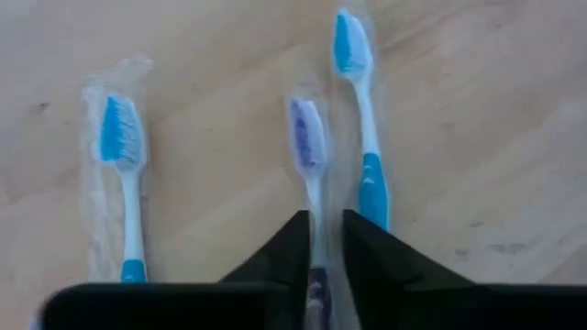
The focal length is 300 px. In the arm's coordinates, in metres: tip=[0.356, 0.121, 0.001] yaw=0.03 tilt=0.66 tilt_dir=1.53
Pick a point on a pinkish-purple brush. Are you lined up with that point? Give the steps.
Pinkish-purple brush: at (308, 146)
Spot straight below the gripper: (320, 222)
Offset right in the image ≈ -0.004 m
Offset up in the image ≈ 0.031 m
Image right, in the arm's axes = (cos(yaw), sin(yaw)) = (cos(0.03), sin(0.03)) = (1.000, 0.030)
Image up, in the arm's axes = (-sin(yaw), cos(yaw)) = (-0.030, 1.000)
Move = offset right × image right + offset up × image up = -0.004 × (1.000, 0.030) + 0.031 × (-0.030, 1.000) = (-0.005, 0.031) m
New position = tip + move = (0.356, 0.121) + (-0.005, 0.031) = (0.351, 0.152) m
Distance to move = √((-0.005)² + 0.031²) = 0.031 m
Lined up (within 0.02 m)? 0.031 ≥ 0.02, so no
